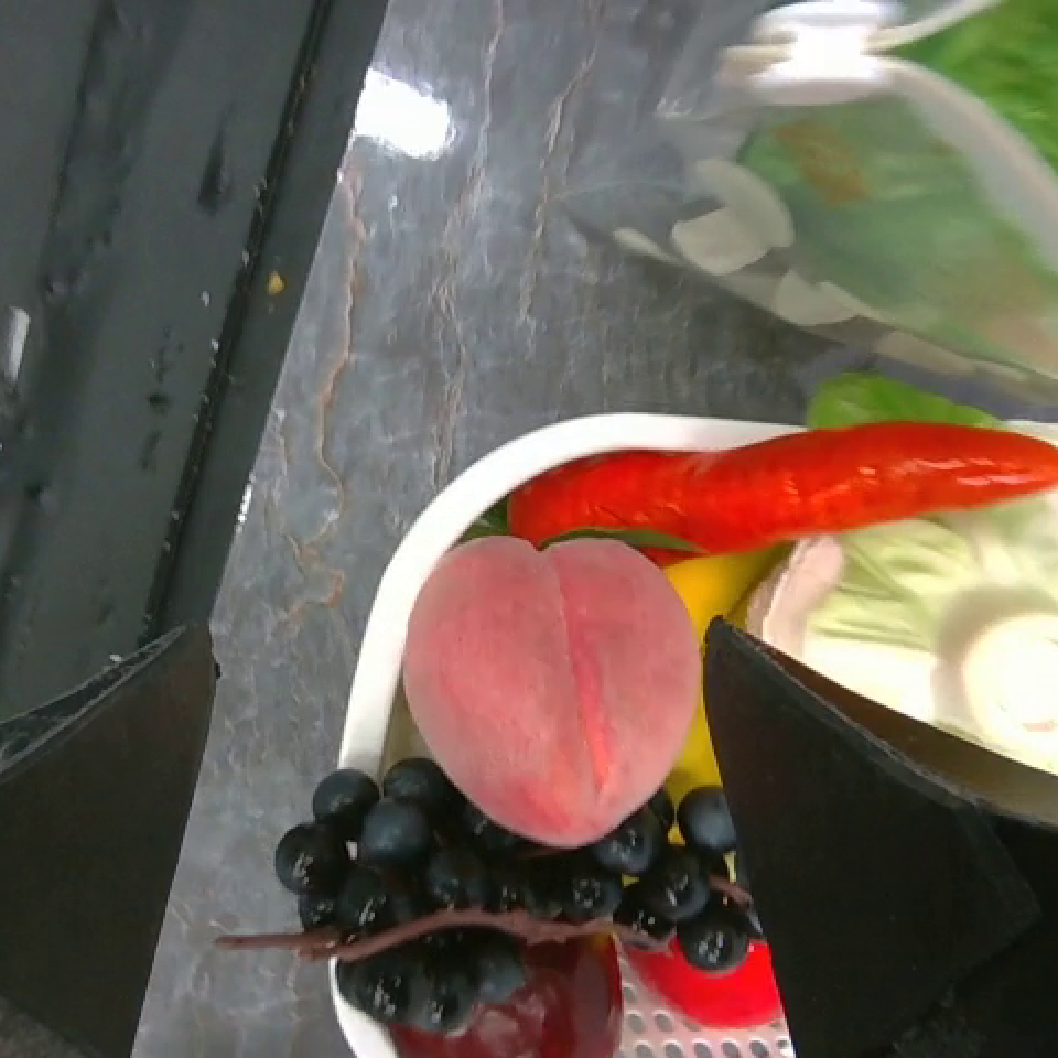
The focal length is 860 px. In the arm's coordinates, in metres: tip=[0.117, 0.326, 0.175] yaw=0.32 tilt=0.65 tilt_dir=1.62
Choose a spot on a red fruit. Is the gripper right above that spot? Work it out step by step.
Red fruit: pixel (567, 1012)
Where the gripper would land: (398, 537)
Gap right in the picture ≈ 0.041 m
Gap up in the picture ≈ -0.136 m
Picture right, in the arm's axes = (cos(yaw), sin(yaw)) = (cos(0.32), sin(0.32)) = (0.949, 0.315)
Picture up, in the arm's axes = (-sin(yaw), cos(yaw)) = (-0.315, 0.949)
Move = gap right · picture right + gap up · picture up = 0.041 · (0.949, 0.315) + (-0.136) · (-0.315, 0.949) = (0.082, -0.116) m
New position = tip + move = (0.117, 0.326) + (0.082, -0.116) = (0.199, 0.210) m
Distance to move = √(0.082² + (-0.116)²) = 0.142 m
Lined up (within 0.02 m)? 0.142 ≥ 0.02, so no
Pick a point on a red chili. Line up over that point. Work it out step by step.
Red chili: pixel (812, 483)
Where the gripper would land: (398, 537)
Gap right in the picture ≈ 0.093 m
Gap up in the picture ≈ 0.018 m
Picture right, in the arm's axes = (cos(yaw), sin(yaw)) = (cos(0.32), sin(0.32)) = (0.949, 0.315)
Picture up, in the arm's axes = (-sin(yaw), cos(yaw)) = (-0.315, 0.949)
Move = gap right · picture right + gap up · picture up = 0.093 · (0.949, 0.315) + 0.018 · (-0.315, 0.949) = (0.083, 0.046) m
New position = tip + move = (0.117, 0.326) + (0.083, 0.046) = (0.200, 0.372) m
Distance to move = √(0.083² + 0.046²) = 0.095 m
Lined up before moving (within 0.02 m)? 0.095 ≥ 0.02, so no
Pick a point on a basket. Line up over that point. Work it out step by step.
Basket: pixel (380, 737)
Where the gripper would land: (398, 537)
Gap right in the picture ≈ -0.007 m
Gap up in the picture ≈ -0.056 m
Picture right, in the arm's axes = (cos(yaw), sin(yaw)) = (cos(0.32), sin(0.32)) = (0.949, 0.315)
Picture up, in the arm's axes = (-sin(yaw), cos(yaw)) = (-0.315, 0.949)
Move = gap right · picture right + gap up · picture up = -0.007 · (0.949, 0.315) + (-0.056) · (-0.315, 0.949) = (0.011, -0.055) m
New position = tip + move = (0.117, 0.326) + (0.011, -0.055) = (0.128, 0.271) m
Distance to move = √(0.011² + (-0.055)²) = 0.056 m
Lined up before moving (within 0.02 m)? 0.056 ≥ 0.02, so no
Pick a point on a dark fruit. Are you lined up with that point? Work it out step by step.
Dark fruit: pixel (311, 860)
Where the gripper would land: (398, 537)
Gap right in the picture ≈ -0.027 m
Gap up in the picture ≈ -0.073 m
Picture right, in the arm's axes = (cos(yaw), sin(yaw)) = (cos(0.32), sin(0.32)) = (0.949, 0.315)
Picture up, in the arm's axes = (-sin(yaw), cos(yaw)) = (-0.315, 0.949)
Move = gap right · picture right + gap up · picture up = -0.027 · (0.949, 0.315) + (-0.073) · (-0.315, 0.949) = (-0.003, -0.078) m
New position = tip + move = (0.117, 0.326) + (-0.003, -0.078) = (0.114, 0.248) m
Distance to move = √((-0.003)² + (-0.078)²) = 0.078 m
Lined up (within 0.02 m)? 0.078 ≥ 0.02, so no
